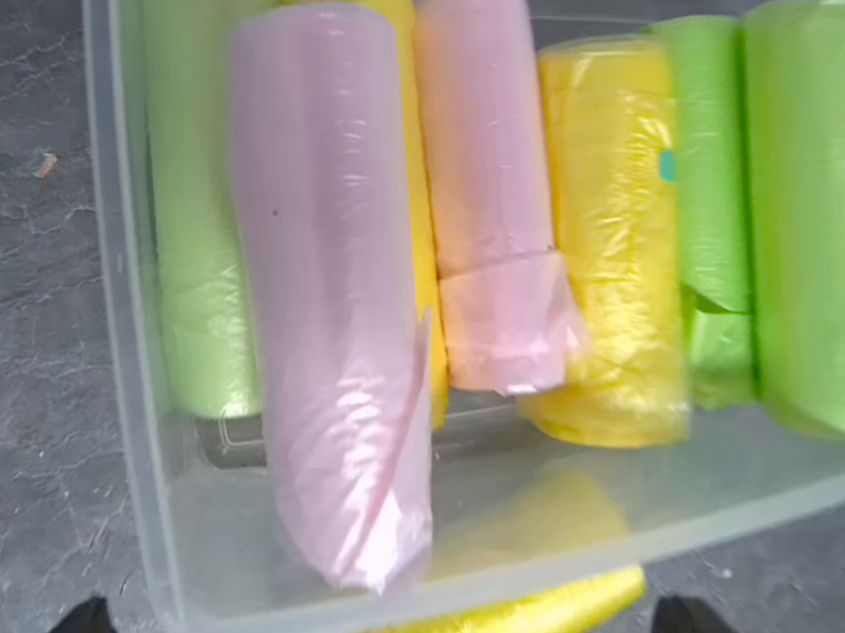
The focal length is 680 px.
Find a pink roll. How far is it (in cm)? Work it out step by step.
Position in the image: (317, 158)
Edge pixels: (252, 309), (414, 288)
Span in pixels = √((414 - 252)² + (309 - 288)²) = 163 px
True span ≈ 4.2 cm
Depth = focal length × true span / span in pixels = 680 × 4.2 / 163 = 17.5 cm
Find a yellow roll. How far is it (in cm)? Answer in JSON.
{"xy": [619, 401], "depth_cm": 23.5}
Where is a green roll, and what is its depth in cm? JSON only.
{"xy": [827, 48], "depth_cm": 22.8}
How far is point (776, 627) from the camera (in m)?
0.322
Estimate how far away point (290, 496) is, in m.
0.174
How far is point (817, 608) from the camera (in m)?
0.330
